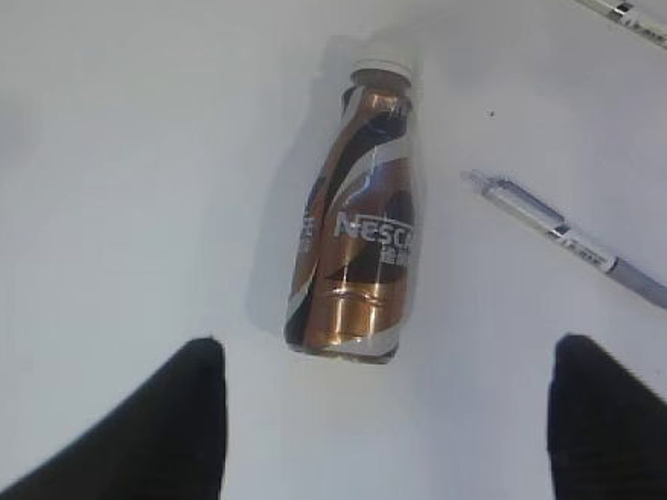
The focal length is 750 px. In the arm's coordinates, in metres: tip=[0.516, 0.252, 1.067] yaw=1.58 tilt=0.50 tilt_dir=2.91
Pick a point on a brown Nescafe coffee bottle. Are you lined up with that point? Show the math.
Brown Nescafe coffee bottle: pixel (357, 223)
Going straight down, the gripper lands at: (318, 317)
Error right in the image ≈ 0.017 m
Error up in the image ≈ 0.045 m
Image right, in the arm's axes = (cos(yaw), sin(yaw)) = (cos(1.58), sin(1.58)) = (-0.009, 1.000)
Image up, in the arm's axes = (-sin(yaw), cos(yaw)) = (-1.000, -0.009)
Move = error right × image right + error up × image up = 0.017 × (-0.009, 1.000) + 0.045 × (-1.000, -0.009) = (-0.045, 0.017) m
Target = tip + move = (0.516, 0.252) + (-0.045, 0.017) = (0.471, 0.269) m
Length of the move = √((-0.045)² + 0.017²) = 0.048 m
Lined up (within 0.02 m)? 0.048 ≥ 0.02, so no
